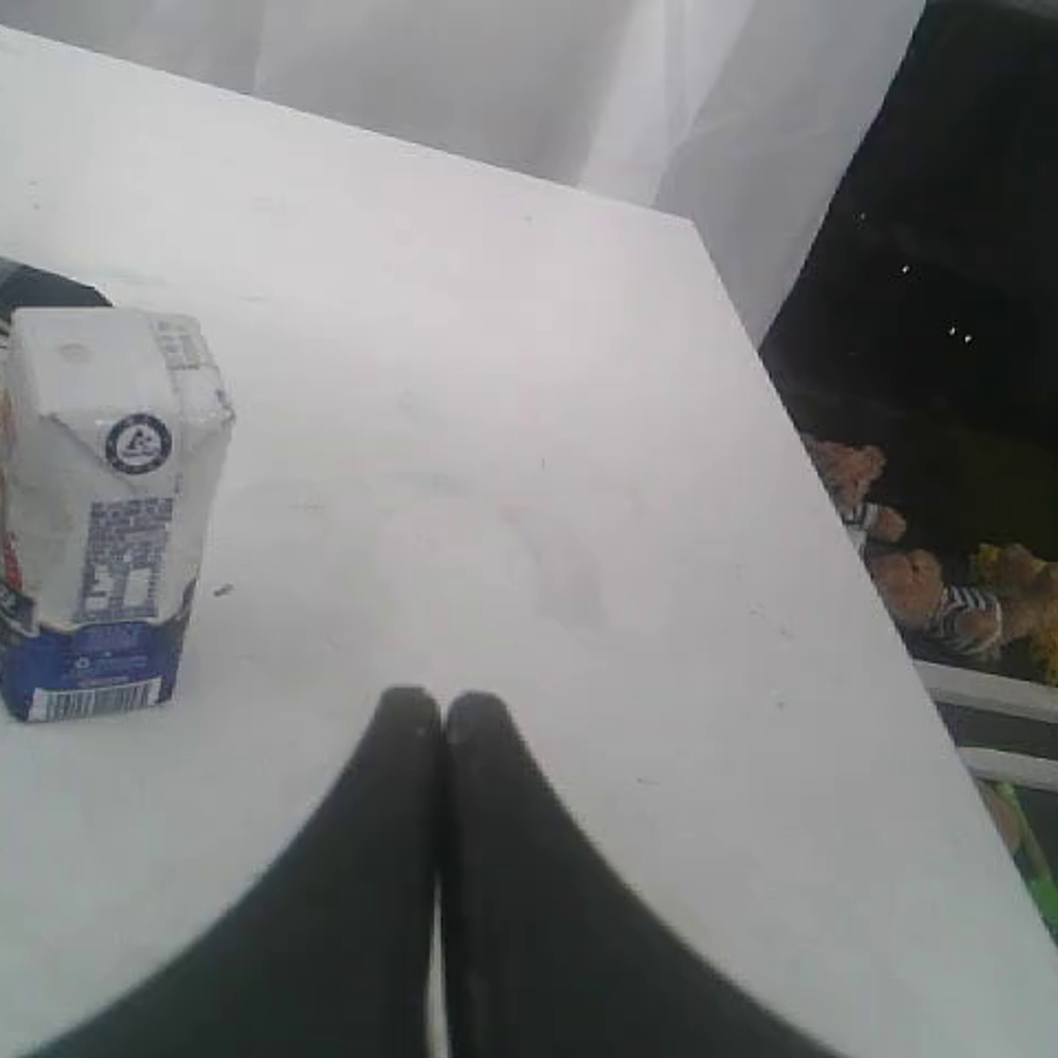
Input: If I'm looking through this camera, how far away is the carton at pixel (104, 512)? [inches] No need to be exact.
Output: The camera is 10 inches from the carton at pixel (104, 512).
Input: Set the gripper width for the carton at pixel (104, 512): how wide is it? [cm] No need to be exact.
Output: Somewhere near 5 centimetres.
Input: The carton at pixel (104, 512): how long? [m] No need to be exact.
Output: It's 0.11 metres long.
